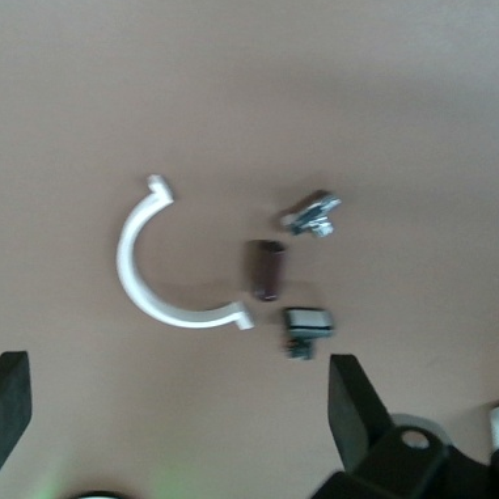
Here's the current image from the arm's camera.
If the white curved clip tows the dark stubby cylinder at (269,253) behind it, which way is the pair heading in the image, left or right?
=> left
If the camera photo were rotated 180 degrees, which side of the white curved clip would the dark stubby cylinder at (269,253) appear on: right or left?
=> left
